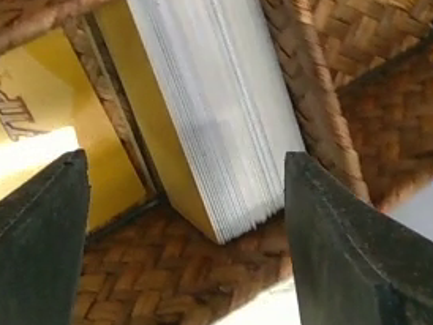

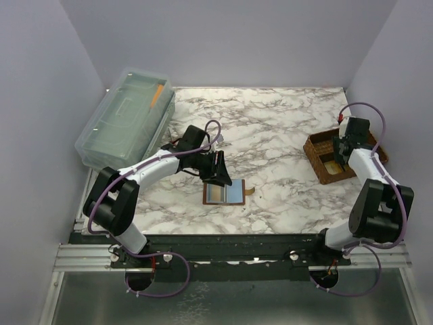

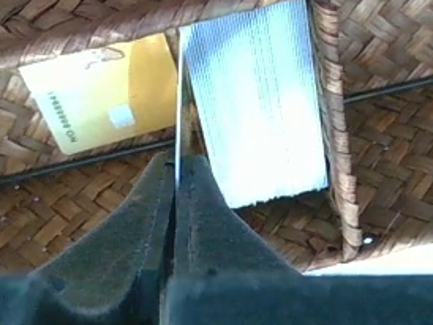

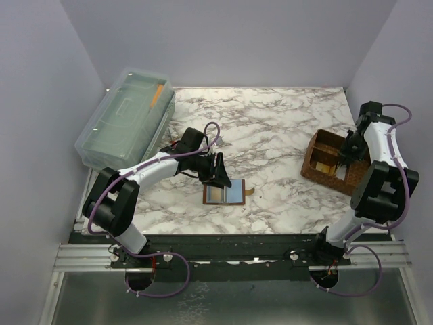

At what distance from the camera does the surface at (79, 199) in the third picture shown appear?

10.8in

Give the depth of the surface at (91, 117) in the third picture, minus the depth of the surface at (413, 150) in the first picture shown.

2.3in

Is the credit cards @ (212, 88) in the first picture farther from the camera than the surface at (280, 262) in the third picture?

yes

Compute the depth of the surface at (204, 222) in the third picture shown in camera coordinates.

3.9in

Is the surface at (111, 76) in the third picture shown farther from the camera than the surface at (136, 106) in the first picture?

yes

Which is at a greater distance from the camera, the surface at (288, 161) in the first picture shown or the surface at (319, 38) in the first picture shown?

the surface at (319, 38) in the first picture shown

